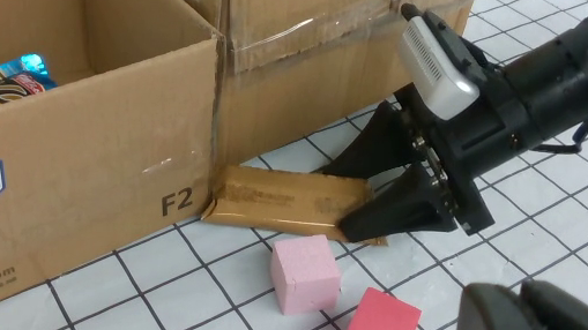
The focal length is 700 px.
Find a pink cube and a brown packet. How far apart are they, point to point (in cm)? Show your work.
Pink cube: pixel (305, 272), depth ≈ 43.6 cm
Brown packet: pixel (295, 203), depth ≈ 51.0 cm
Gap across the image ≈ 3.8 cm
Depth gap = 51.0 − 43.6 = 7.4 cm
Straight-line distance = √(gap across the image² + depth gap²) = √(3.8² + 7.4²) = 8.3 cm
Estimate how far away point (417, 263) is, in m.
0.490
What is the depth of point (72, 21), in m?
0.590
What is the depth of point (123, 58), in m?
0.558
